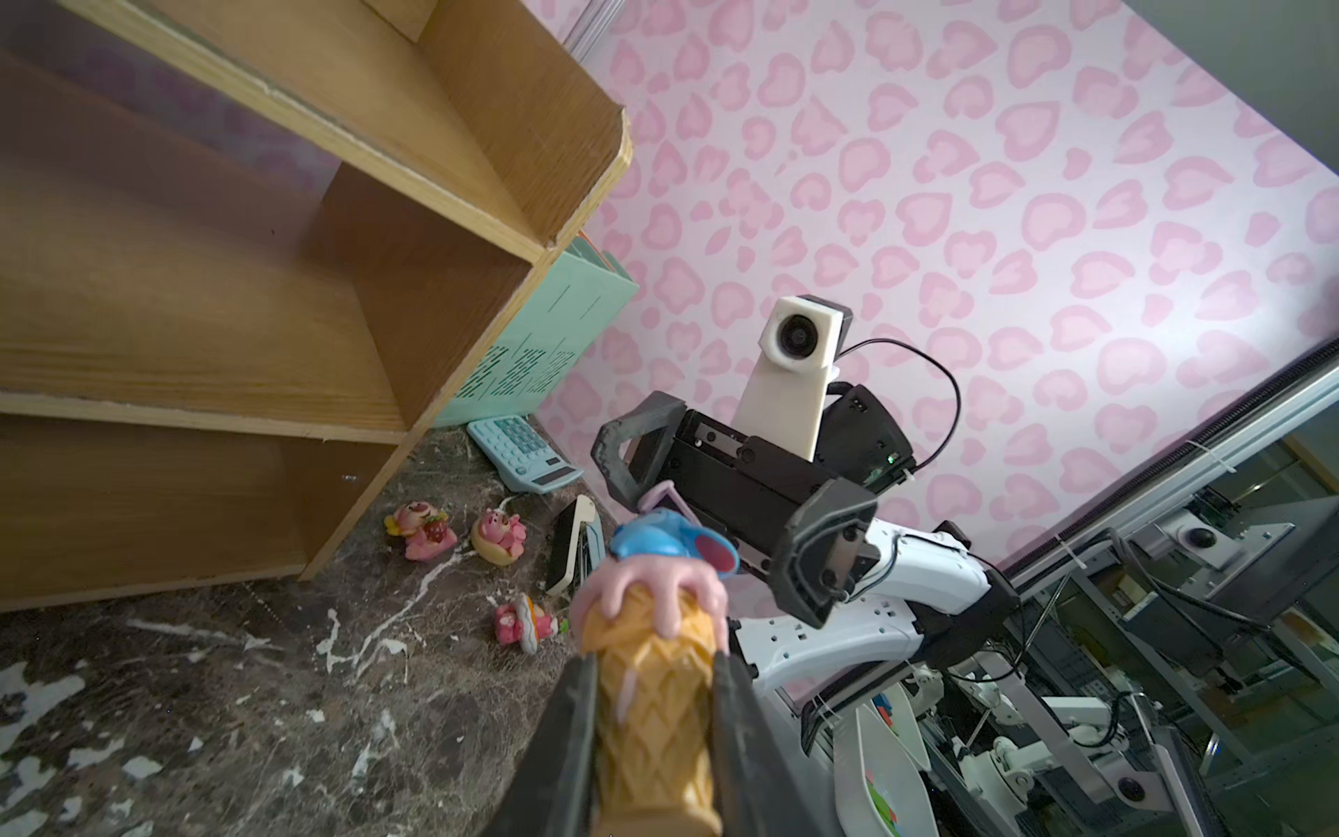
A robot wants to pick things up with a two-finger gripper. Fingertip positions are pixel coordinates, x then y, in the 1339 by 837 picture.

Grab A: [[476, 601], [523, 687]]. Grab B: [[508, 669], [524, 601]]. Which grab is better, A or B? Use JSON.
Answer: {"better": "B", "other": "slips"}

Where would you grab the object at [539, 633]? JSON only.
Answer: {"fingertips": [[492, 591], [542, 669]]}

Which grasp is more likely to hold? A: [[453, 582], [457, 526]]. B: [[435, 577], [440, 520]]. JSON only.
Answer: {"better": "B", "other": "slips"}

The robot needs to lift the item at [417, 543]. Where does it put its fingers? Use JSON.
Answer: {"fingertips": [[399, 496], [441, 567]]}

